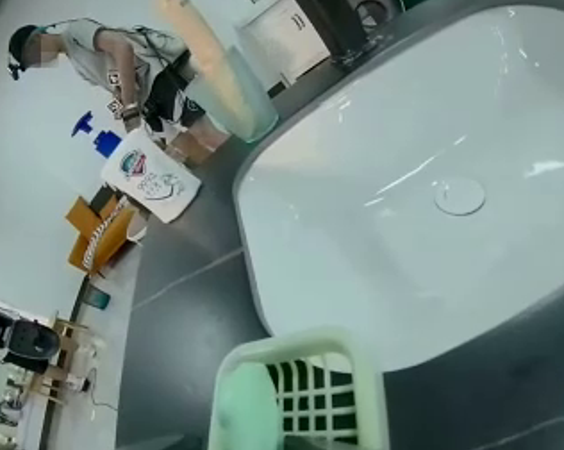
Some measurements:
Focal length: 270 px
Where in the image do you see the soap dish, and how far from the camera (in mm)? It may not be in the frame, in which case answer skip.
334,388, 96 millimetres
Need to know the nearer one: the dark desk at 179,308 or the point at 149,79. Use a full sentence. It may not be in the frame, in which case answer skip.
Checking the dark desk at 179,308 against the point at 149,79, the one with less depth is the dark desk at 179,308.
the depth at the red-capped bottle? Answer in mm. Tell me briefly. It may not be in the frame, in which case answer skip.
skip
